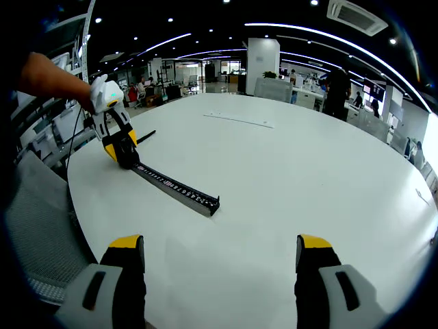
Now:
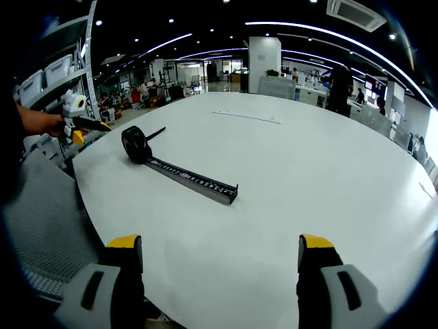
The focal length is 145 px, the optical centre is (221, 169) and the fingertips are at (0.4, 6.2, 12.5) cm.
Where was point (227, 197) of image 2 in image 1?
[208, 209]
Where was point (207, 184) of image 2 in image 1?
[189, 193]
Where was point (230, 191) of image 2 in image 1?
[211, 203]
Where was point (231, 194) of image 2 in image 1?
[211, 206]
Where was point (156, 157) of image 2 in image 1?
[142, 163]
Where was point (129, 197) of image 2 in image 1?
[115, 203]
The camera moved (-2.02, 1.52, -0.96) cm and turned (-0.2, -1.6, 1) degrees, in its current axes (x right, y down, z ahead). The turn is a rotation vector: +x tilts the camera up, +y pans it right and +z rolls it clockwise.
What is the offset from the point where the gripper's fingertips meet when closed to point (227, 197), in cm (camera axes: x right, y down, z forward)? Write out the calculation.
Same point in image 1: (208, 209)
Lens distortion: too large to triangulate
Depth ~ 21.3 cm
Right of the camera = (x - centre x) * depth / focal length = (227 - 221) * 21.3 / 145 = 0.9 cm
Down from the camera = (y - centre y) * depth / focal length = (197 - 169) * 21.3 / 145 = 4.1 cm
Offset = (right, down, depth) - fingertips = (0.9, 4.1, 21.3) - (0.4, 6.2, 12.5) = (0.5, -2.1, 8.8) cm
Between the fingers? no
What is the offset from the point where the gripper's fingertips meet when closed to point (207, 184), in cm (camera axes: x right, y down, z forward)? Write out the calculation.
Same point in image 1: (189, 193)
Lens distortion: small
With the camera's turn undone = (189, 193) rotated by (0.2, 1.6, -1) degrees = (194, 193)
Disparity in x = 194 - 207 = -13 px
Pixels from centre = 194 - 221 = -27 px
Depth = (focal length * move right - pixels from centre * move ahead) / disparity = (145 * (-2.02) - (-27) * (-0.96)) / (-13) = (-292.9 - 25.92) / (-13) = -318.82 / (-13) = 24.5 cm
Right of the camera = (x - centre x) * depth / focal length = (207 - 221) * 24.5 / 145 = -2.4 cm
Down from the camera = (y - centre y) * depth / focal length = (184 - 169) * 24.5 / 145 = 2.5 cm
Offset = (right, down, depth) - fingertips = (-2.4, 2.5, 24.5) - (0.4, 6.2, 12.5) = (-2.8, -3.7, 12.0) cm
Between the fingers? no
